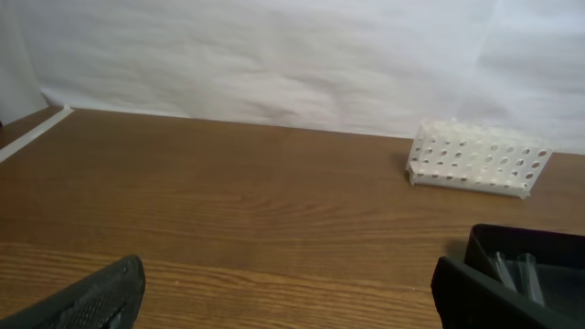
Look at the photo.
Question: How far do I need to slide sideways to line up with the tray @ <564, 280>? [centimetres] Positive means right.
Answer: 29.0

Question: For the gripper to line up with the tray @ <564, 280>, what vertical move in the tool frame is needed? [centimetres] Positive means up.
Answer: -17.9

